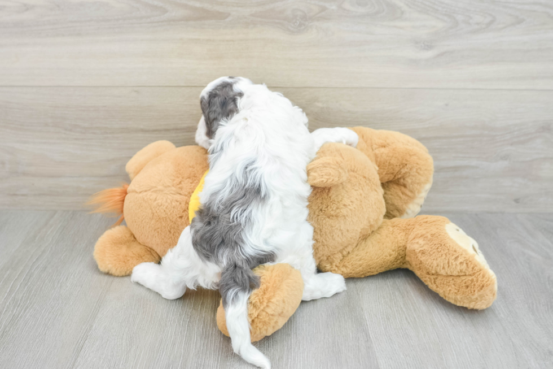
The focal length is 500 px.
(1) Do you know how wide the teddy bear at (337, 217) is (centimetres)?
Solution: approximately 24.3 cm
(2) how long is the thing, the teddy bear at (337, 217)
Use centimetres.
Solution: approximately 48.6 cm
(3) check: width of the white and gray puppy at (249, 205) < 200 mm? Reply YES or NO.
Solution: YES
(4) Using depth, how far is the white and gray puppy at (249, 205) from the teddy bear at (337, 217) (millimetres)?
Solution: approximately 127 mm
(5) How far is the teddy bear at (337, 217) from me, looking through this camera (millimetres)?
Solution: approximately 608 mm
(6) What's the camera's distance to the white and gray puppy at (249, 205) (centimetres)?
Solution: approximately 53.7 cm
